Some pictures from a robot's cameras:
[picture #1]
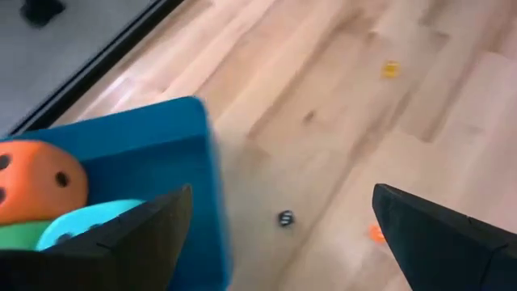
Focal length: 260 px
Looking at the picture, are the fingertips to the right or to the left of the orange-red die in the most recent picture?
right
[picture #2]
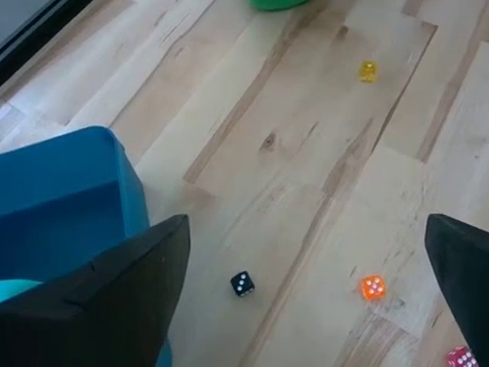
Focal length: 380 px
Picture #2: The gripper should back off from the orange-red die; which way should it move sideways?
left
